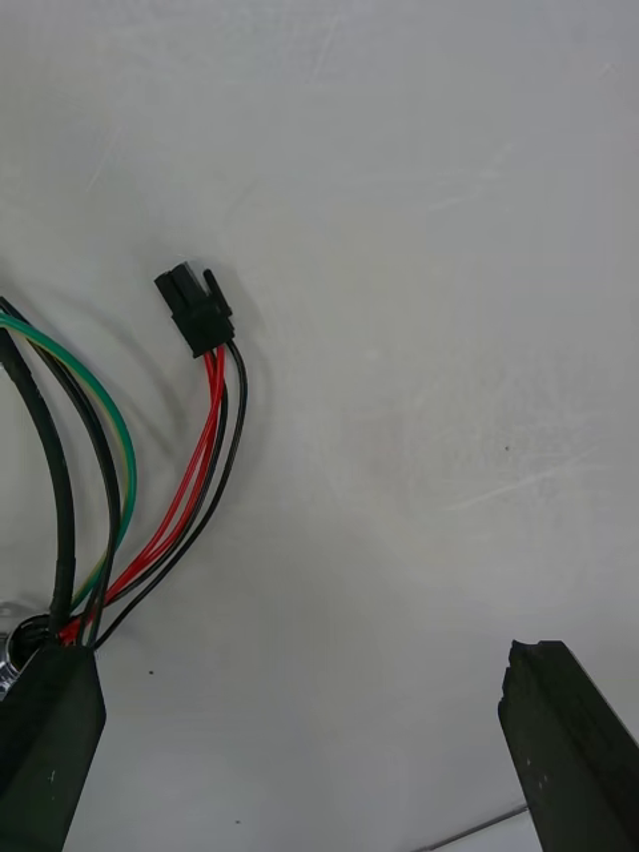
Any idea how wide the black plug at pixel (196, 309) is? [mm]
Best guess: 18mm.

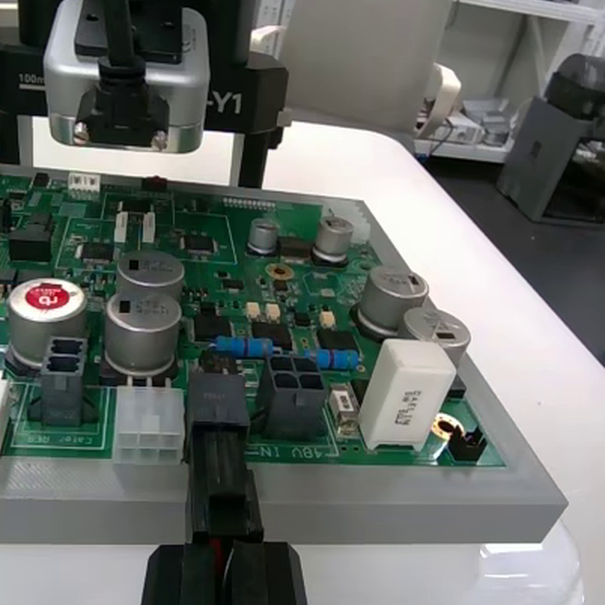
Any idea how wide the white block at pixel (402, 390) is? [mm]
Best guess: 16mm.

